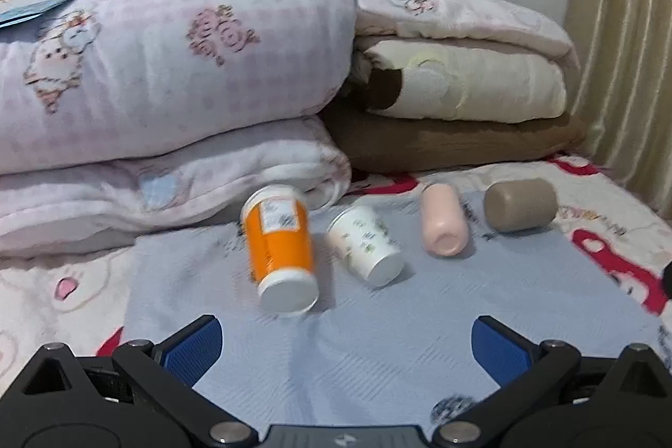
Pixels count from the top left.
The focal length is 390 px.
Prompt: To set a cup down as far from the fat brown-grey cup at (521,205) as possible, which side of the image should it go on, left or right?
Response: left

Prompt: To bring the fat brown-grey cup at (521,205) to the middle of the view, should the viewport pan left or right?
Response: right

